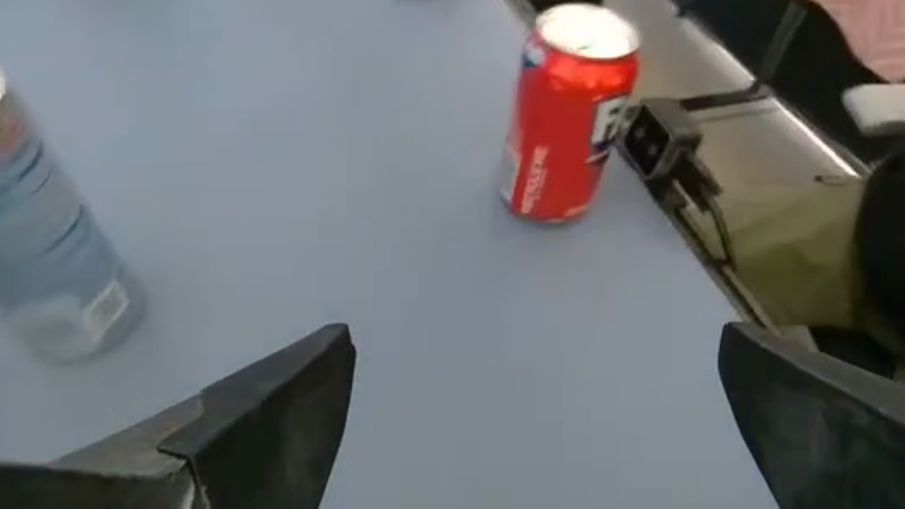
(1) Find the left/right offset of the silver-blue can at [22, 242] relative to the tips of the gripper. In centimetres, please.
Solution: left by 19.2
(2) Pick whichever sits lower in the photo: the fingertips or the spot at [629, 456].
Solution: the spot at [629, 456]
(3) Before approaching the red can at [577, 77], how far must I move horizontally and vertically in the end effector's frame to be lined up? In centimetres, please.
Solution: right by 3.7, then up by 4.5
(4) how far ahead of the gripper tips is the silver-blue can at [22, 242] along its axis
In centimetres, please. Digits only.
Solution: 10.5
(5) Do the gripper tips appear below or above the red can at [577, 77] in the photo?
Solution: below
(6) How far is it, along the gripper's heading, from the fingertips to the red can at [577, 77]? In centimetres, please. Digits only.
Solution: 20.6
